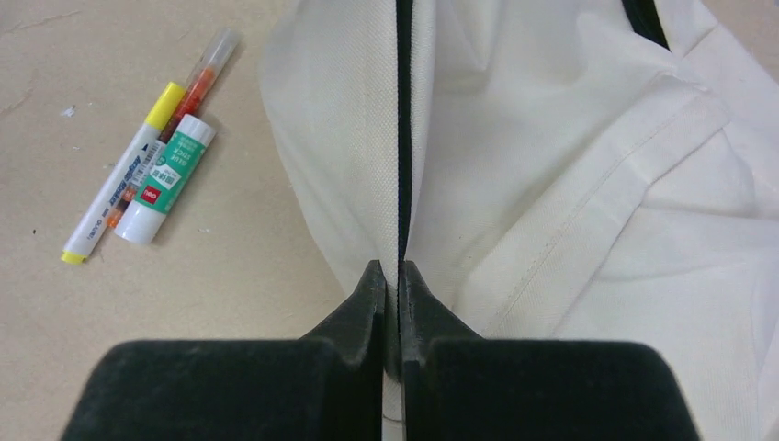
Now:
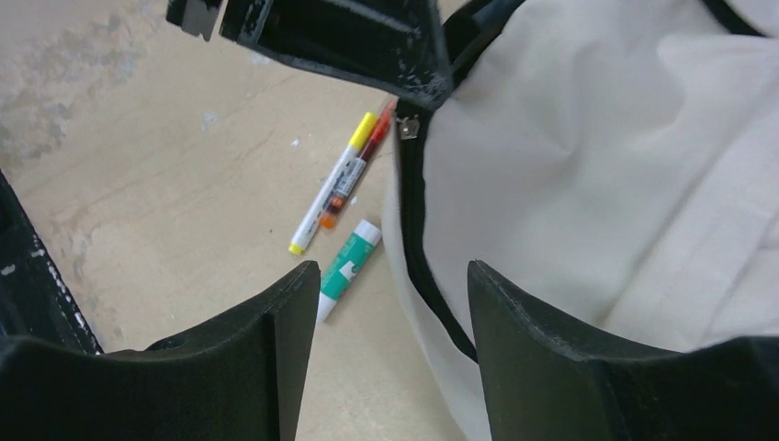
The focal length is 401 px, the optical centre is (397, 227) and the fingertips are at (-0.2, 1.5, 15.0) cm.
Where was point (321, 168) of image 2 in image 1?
[108, 150]
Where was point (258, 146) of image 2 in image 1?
[9, 112]
